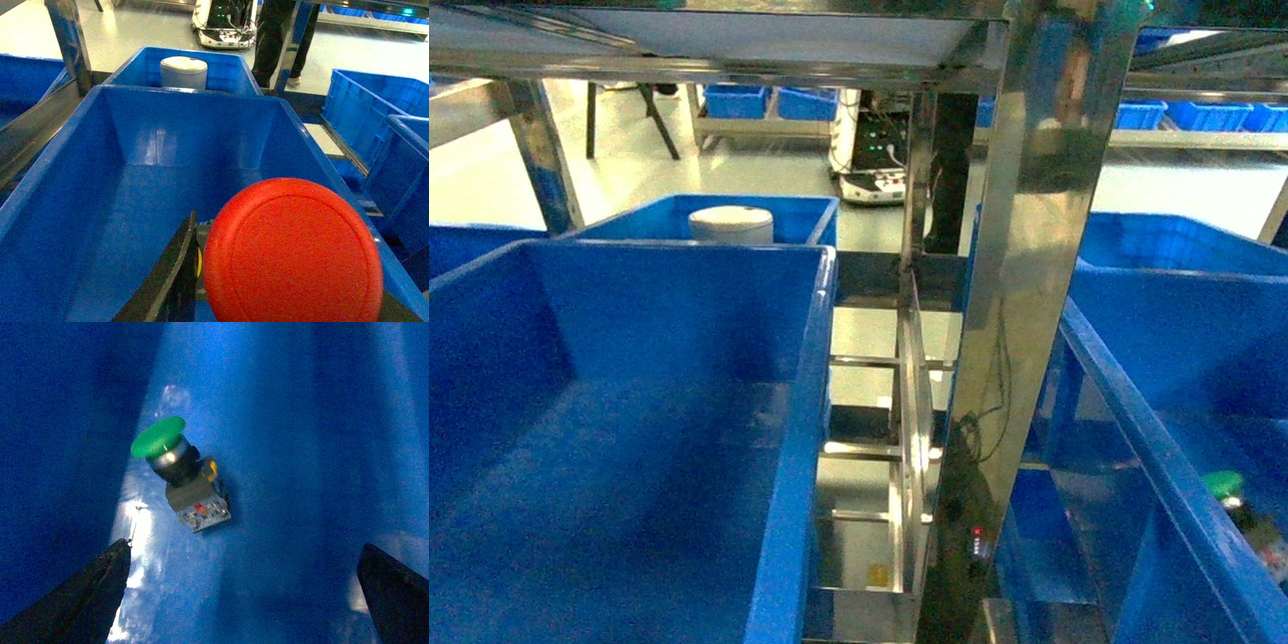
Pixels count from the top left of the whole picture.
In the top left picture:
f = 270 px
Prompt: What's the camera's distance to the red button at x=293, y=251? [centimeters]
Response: 6.0

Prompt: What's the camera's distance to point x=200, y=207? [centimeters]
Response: 50.6

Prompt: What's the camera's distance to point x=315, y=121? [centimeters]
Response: 100.1

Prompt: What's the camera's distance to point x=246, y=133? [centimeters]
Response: 56.0

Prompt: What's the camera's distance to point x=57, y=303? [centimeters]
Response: 31.6

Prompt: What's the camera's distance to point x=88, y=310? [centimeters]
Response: 33.9

